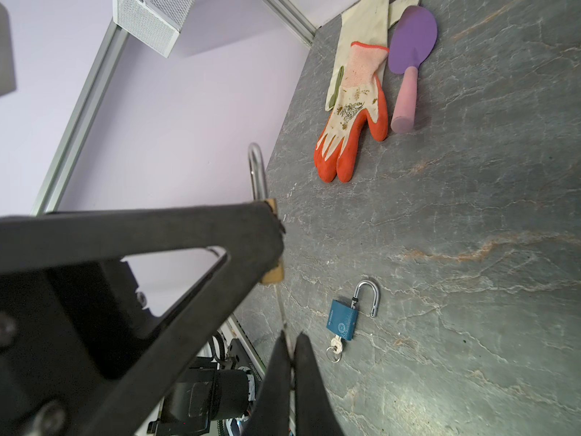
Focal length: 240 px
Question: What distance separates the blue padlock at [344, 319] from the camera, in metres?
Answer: 0.305

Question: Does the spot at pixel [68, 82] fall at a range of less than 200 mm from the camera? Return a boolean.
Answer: false

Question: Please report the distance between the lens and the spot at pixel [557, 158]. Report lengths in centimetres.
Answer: 20.0

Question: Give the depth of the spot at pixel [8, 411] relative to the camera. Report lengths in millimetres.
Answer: 50

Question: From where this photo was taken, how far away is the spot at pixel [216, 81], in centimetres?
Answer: 59.9

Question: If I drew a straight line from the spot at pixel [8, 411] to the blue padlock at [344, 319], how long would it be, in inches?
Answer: 11.6

